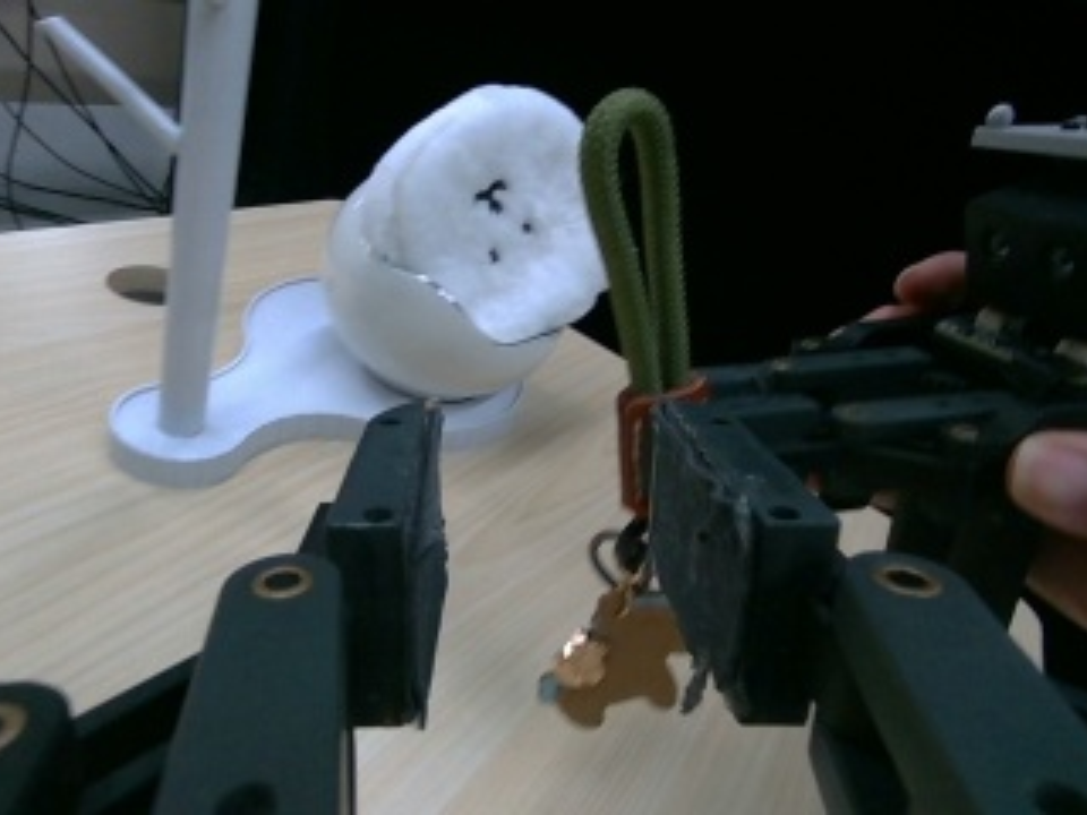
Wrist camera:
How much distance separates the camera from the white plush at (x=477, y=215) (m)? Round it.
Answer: roughly 0.36 meters
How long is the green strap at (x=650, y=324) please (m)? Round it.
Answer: roughly 0.07 meters
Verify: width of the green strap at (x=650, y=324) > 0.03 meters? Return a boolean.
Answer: false
